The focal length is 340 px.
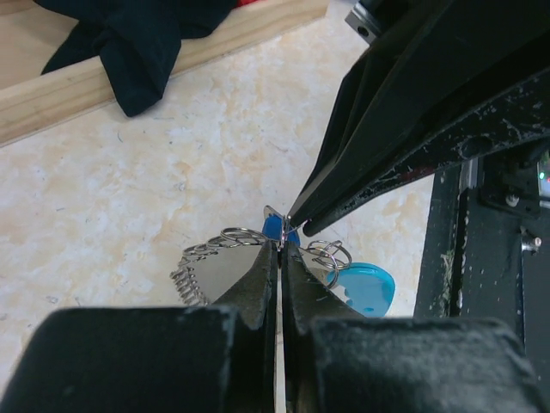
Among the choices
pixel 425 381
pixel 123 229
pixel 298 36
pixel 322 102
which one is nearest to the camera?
pixel 425 381

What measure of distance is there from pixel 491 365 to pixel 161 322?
3.2cm

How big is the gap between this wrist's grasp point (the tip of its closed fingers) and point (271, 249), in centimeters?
1.7

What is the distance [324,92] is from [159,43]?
0.214 meters

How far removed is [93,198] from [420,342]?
1.219 feet

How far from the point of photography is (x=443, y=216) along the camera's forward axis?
0.396 meters

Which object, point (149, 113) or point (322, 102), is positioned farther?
point (322, 102)

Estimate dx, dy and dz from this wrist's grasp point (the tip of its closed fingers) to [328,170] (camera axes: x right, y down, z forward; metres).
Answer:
(0.019, -0.034, -0.014)

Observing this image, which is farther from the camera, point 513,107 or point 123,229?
point 123,229

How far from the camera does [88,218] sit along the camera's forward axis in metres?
0.330

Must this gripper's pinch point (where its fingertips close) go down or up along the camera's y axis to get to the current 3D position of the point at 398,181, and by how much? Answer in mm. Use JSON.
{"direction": "up", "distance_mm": 28}

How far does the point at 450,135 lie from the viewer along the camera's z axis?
105 mm

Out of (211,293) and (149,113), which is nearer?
(211,293)

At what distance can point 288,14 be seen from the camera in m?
0.486

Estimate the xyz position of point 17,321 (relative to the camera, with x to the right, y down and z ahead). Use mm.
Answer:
(-220, 96, 279)

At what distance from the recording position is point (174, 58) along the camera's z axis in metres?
0.394

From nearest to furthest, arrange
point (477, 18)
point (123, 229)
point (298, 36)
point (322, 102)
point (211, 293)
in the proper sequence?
point (477, 18) → point (211, 293) → point (123, 229) → point (322, 102) → point (298, 36)

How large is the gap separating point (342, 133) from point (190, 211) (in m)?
0.228

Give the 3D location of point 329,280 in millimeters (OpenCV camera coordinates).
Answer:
(27, 39, 179)

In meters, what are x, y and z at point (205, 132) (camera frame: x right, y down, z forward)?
(-0.088, -0.088, 0.399)

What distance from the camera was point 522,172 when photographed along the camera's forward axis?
0.408 metres

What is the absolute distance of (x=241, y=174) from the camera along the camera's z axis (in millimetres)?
376

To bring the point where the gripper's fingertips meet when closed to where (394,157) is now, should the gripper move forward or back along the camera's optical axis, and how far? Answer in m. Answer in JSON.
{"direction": "back", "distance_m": 0.031}

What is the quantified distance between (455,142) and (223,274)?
13.5cm

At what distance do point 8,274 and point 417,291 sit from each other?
15.25 inches

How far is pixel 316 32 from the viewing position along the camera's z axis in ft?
1.713

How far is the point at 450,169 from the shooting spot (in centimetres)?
43.1
